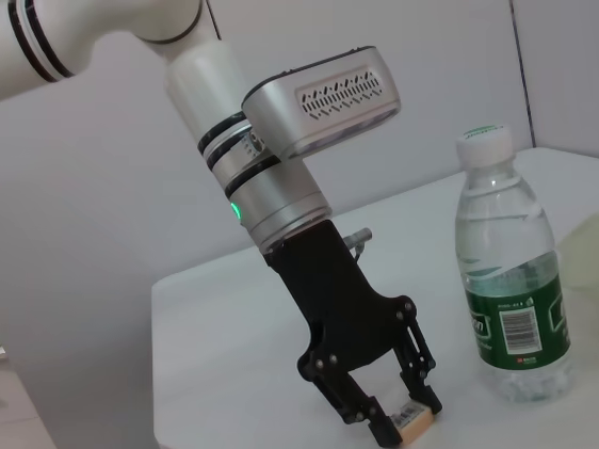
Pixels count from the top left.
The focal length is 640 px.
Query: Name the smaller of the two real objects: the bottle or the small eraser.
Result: the small eraser
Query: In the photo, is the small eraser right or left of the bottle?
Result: left
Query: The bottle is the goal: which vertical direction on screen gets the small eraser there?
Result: up
